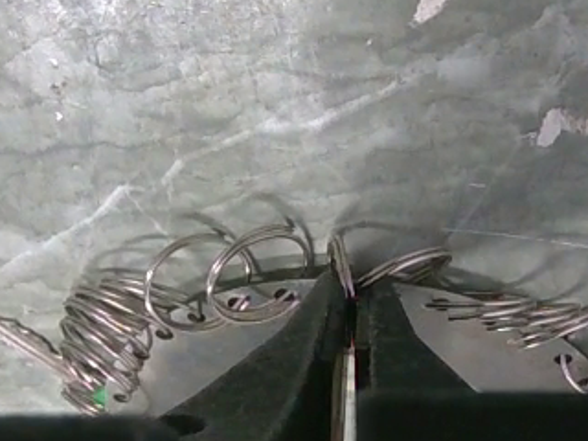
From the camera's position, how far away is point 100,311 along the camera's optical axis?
180mm

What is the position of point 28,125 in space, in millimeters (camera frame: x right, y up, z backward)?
(-49, 18, -141)

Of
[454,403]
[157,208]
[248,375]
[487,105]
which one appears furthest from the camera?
[157,208]

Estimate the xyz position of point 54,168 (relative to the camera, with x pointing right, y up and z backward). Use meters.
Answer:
(-0.047, 0.010, -0.148)

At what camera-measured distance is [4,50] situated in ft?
0.423

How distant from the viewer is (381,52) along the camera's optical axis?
4.55 inches

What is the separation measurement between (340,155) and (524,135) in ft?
0.110

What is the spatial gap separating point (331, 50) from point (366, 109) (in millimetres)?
13

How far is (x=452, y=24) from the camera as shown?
0.361 feet

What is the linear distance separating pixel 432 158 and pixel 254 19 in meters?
0.040

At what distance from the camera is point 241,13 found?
115mm

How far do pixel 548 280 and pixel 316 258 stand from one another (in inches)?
1.96

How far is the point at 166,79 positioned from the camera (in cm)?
12.8

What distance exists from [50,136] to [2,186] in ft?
0.067

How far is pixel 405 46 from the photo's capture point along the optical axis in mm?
114

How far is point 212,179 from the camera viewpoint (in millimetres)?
144

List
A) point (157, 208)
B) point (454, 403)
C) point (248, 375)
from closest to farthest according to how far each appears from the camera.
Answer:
point (454, 403), point (248, 375), point (157, 208)

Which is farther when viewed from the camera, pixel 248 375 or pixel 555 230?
pixel 555 230

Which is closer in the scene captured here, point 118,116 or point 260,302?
point 118,116

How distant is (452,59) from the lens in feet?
0.375

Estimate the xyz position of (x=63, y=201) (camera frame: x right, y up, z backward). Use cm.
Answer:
(-4.7, 0.4, -15.5)

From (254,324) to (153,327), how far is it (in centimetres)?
2.6

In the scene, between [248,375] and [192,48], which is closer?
[248,375]
